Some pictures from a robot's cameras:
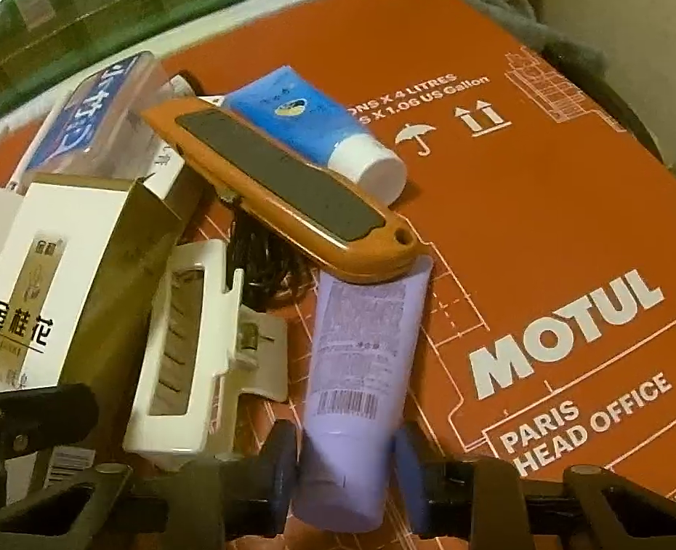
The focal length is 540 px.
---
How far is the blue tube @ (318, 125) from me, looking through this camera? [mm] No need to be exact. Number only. 257
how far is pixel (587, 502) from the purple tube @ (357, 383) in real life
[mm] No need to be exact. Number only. 92
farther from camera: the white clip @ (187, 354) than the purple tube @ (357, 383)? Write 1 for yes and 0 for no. 1
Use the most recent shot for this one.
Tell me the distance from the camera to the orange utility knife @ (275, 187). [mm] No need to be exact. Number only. 213
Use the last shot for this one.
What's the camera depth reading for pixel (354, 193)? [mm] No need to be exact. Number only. 213
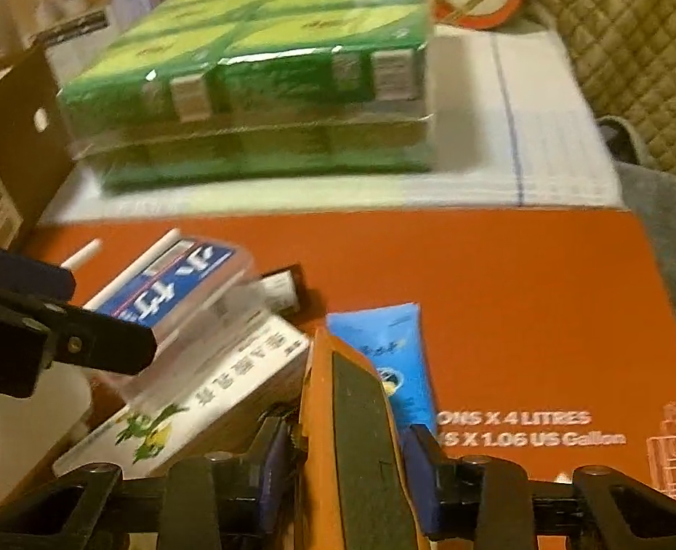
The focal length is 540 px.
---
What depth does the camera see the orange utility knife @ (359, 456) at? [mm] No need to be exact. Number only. 122
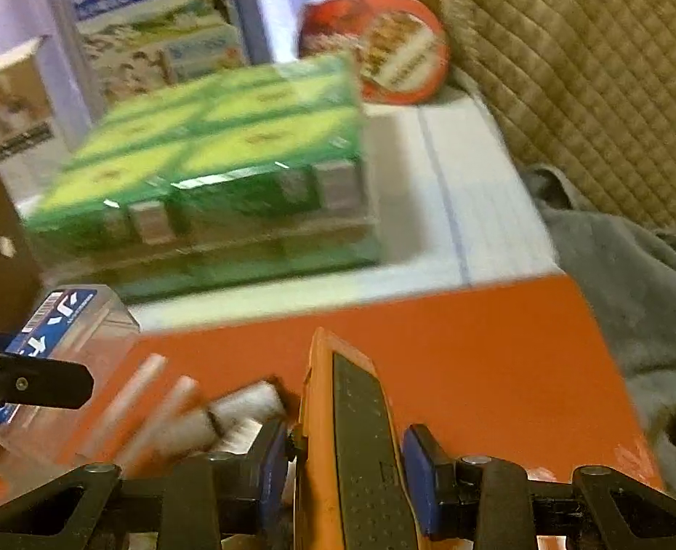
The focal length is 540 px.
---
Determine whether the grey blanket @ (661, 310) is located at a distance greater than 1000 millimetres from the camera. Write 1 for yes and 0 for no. 0
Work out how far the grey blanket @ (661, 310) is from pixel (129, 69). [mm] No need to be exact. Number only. 724
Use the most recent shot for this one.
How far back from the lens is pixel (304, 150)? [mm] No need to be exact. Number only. 359
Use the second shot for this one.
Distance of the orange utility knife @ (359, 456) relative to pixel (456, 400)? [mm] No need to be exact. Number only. 122
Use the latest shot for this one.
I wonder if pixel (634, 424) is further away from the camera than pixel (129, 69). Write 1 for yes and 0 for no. 0
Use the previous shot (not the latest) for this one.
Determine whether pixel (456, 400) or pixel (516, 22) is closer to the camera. pixel (456, 400)
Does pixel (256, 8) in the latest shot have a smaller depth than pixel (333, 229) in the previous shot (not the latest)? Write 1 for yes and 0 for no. 0
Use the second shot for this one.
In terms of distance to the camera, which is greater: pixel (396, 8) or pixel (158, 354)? pixel (396, 8)
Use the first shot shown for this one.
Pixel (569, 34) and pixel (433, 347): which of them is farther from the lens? pixel (569, 34)
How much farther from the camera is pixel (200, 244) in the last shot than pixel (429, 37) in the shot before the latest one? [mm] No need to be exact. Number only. 76
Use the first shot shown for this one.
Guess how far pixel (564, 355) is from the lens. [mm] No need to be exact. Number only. 189
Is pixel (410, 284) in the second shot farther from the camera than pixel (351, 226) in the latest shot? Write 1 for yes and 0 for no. 0
